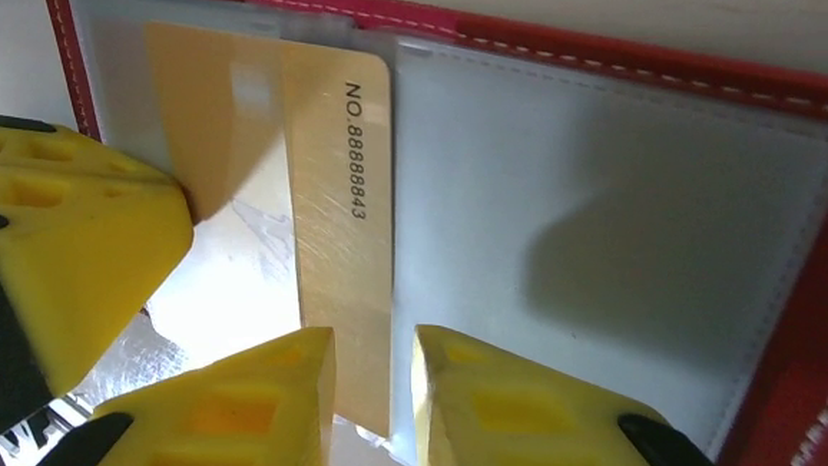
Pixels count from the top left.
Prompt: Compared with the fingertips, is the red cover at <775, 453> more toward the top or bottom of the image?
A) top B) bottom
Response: B

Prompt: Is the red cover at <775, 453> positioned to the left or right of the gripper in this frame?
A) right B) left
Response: A

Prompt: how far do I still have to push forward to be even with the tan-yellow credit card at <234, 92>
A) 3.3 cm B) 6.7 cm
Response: A

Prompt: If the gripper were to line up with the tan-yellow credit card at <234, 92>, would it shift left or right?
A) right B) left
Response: B

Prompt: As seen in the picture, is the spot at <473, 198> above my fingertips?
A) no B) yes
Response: B

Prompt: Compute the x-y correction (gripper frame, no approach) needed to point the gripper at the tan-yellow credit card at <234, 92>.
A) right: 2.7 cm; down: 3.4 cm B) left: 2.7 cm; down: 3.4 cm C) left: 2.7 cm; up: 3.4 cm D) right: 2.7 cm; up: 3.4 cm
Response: C

